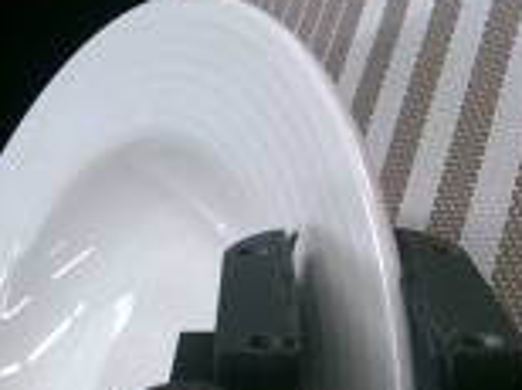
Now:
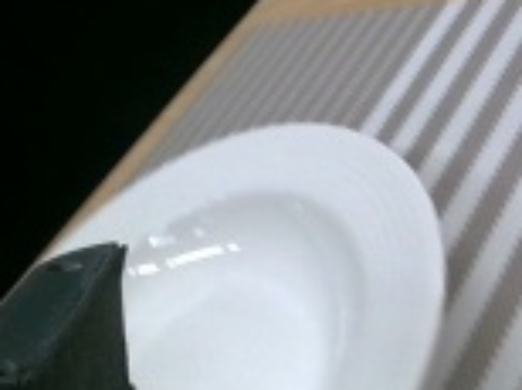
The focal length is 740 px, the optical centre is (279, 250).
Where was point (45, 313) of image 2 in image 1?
on the gripper
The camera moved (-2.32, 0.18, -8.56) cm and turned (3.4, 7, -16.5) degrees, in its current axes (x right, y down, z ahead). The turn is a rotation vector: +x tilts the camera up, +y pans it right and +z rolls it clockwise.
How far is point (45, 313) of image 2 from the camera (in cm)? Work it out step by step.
Same point in image 1: it moves with the camera, so can't triangulate
Depth by eye: about 8.1 cm
